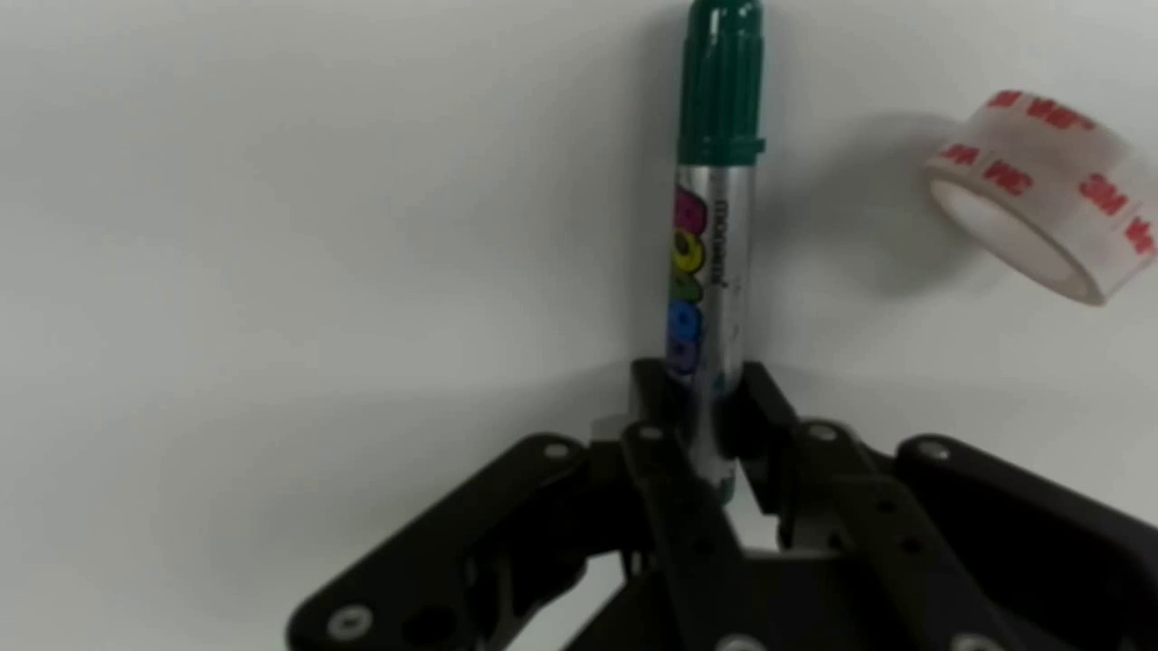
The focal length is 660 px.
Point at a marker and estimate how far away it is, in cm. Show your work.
Position in the image: (715, 263)
Edge pixels: (671, 247), (751, 252)
Apparent span = sqrt((751 - 671)^2 + (252 - 247)^2) = 80 px
Physical span ≈ 1.8 cm
Depth = focal length * physical span / apparent span = 660 * 1.8 / 80 = 14.8 cm
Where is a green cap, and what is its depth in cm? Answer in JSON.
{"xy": [721, 87], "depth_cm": 13.2}
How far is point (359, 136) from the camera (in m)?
0.151
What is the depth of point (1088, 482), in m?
0.183
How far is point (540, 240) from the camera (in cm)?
16.0
